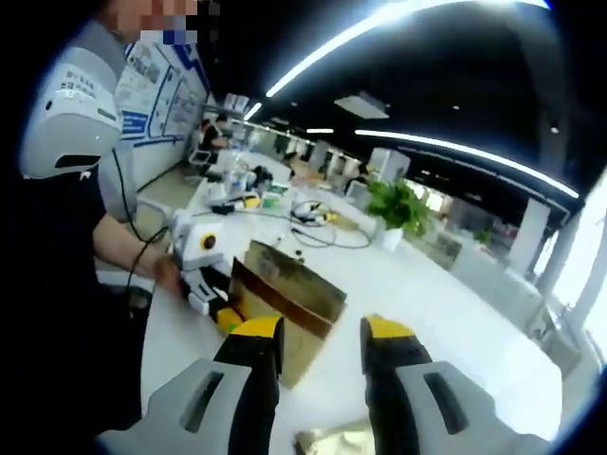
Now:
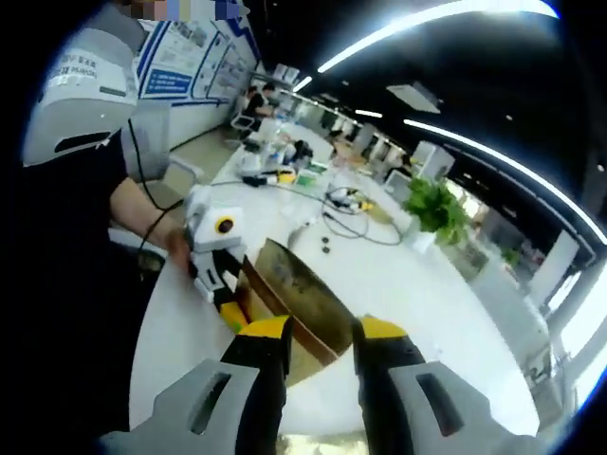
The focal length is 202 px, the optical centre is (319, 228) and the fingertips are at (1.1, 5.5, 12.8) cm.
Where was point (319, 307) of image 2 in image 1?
[306, 288]
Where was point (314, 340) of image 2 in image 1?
[311, 317]
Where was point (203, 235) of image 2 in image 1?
[191, 253]
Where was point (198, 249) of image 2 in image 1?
[187, 268]
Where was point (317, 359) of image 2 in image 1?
[315, 336]
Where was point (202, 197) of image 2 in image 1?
[186, 218]
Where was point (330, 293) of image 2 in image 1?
[315, 276]
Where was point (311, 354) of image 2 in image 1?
[310, 331]
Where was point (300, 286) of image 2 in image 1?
[285, 275]
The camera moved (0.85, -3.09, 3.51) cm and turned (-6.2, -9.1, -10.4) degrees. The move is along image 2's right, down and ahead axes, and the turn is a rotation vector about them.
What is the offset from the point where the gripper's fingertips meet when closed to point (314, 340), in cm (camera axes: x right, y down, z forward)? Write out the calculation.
In image 1: (311, 317)
Lens distortion: too large to triangulate
Estimated depth ≈ 14.0 cm
Right of the camera ≈ -0.4 cm
Down from the camera ≈ 8.8 cm
Offset = (right, down, depth) − fingertips = (-0.4, 8.8, 14.0) − (1.1, 5.5, 12.8) = (-1.5, 3.3, 1.2) cm
Would closing now pinch that exact spot? no
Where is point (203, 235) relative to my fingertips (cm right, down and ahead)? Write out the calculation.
In image 1: (191, 253)
Lens distortion: too large to triangulate
Estimated depth ≈ 22.0 cm
Right of the camera ≈ -14.3 cm
Down from the camera ≈ 0.9 cm
Offset = (right, down, depth) − fingertips = (-14.3, 0.9, 22.0) − (1.1, 5.5, 12.8) = (-15.4, -4.6, 9.2) cm
Would closing now pinch that exact spot? no
